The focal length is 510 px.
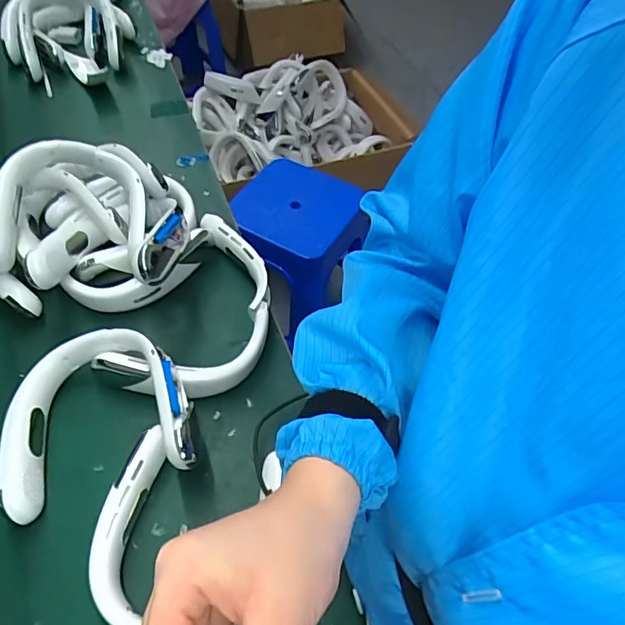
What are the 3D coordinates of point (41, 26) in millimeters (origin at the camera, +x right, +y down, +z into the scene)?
(-577, -608, 1082)

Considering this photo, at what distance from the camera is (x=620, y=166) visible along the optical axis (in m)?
0.207

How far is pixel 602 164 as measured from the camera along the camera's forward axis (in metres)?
0.214

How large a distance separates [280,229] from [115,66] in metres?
0.489

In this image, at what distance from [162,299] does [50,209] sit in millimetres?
225

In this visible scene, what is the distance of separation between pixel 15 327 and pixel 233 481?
38.6 centimetres

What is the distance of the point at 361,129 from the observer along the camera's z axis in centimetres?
199.3

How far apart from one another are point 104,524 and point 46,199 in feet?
1.698

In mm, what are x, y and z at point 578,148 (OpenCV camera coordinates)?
(107, -66, 217)

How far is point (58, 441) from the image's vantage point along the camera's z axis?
59.2 centimetres

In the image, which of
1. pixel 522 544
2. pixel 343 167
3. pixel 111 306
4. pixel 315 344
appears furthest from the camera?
pixel 343 167

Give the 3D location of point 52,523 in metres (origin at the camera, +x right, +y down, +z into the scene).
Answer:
(-0.284, 0.230, 0.537)

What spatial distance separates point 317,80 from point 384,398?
1.739m

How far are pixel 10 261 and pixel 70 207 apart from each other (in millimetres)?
136

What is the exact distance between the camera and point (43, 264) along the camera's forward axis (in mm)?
621

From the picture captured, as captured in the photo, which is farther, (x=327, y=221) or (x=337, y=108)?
(x=337, y=108)

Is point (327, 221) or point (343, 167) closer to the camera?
point (327, 221)

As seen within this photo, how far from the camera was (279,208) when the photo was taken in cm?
130.5

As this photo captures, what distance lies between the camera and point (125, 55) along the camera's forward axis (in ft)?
3.519

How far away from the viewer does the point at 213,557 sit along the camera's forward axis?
8.34 inches

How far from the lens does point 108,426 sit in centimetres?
61.0

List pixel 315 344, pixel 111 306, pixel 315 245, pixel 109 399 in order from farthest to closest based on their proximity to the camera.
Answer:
pixel 315 245, pixel 111 306, pixel 109 399, pixel 315 344

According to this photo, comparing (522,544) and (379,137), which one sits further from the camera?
(379,137)
